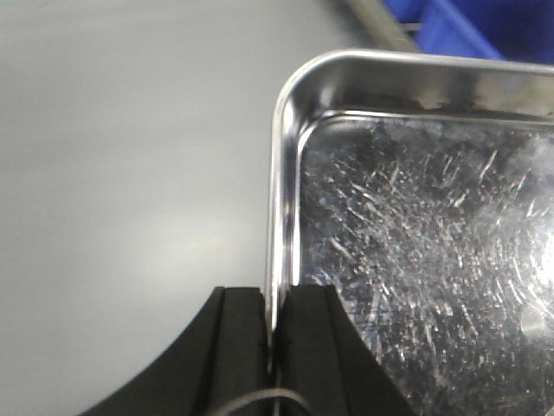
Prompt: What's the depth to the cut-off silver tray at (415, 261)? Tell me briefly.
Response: Estimated at 150mm.

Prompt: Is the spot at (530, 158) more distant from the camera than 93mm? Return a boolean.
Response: true

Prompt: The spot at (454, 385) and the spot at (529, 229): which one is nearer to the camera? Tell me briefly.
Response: The spot at (454, 385), I think.

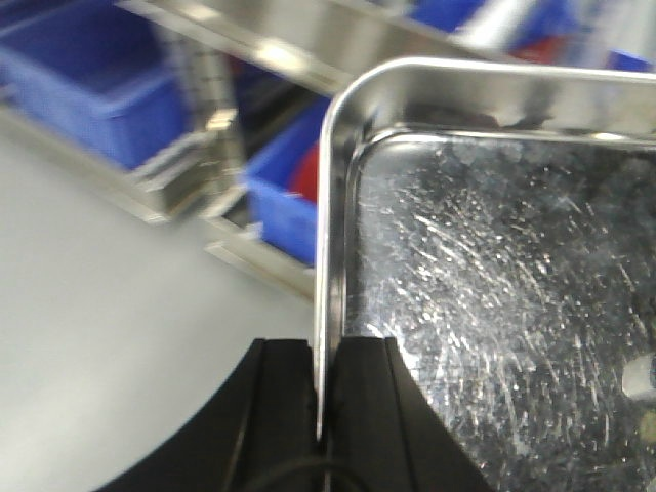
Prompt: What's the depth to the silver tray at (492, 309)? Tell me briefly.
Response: Estimated at 166mm.

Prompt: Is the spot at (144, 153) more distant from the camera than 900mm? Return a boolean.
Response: true

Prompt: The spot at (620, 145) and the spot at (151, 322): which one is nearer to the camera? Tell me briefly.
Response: The spot at (620, 145), I think.

